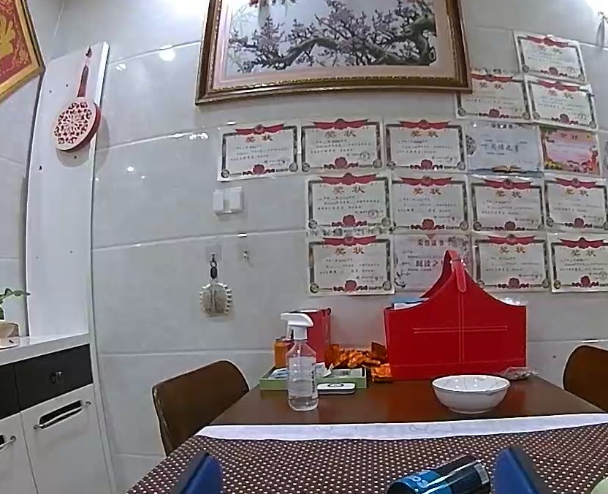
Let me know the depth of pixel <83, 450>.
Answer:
1.371 metres
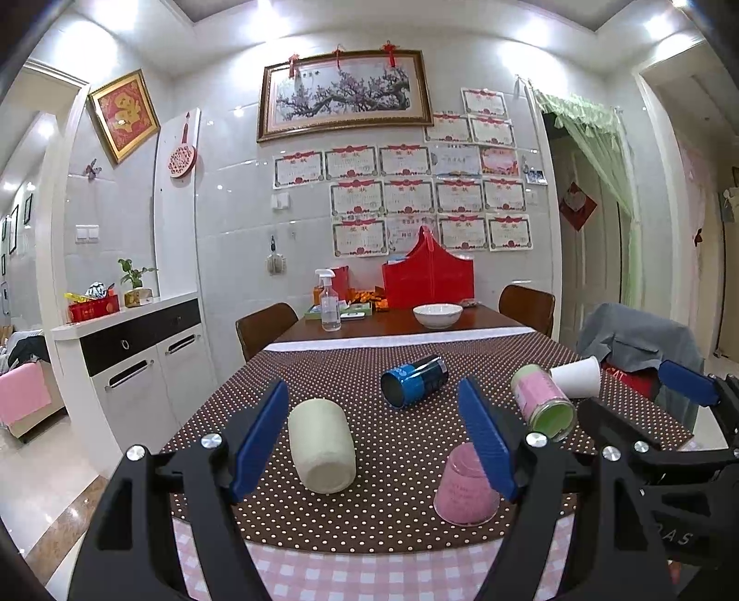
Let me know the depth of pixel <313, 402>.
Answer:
0.342 metres
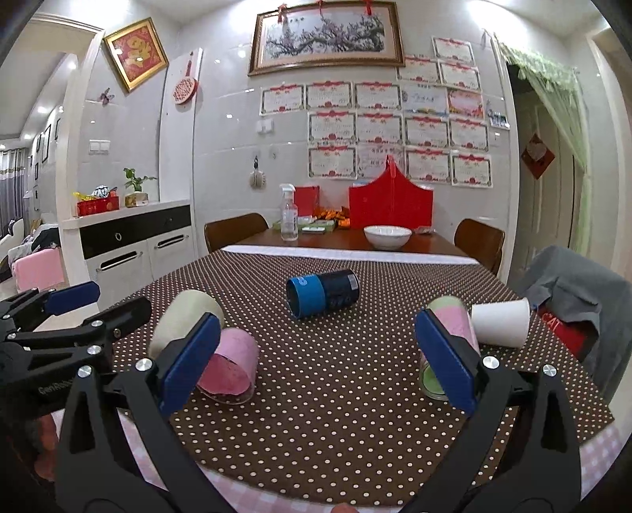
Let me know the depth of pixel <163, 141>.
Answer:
1.470 metres
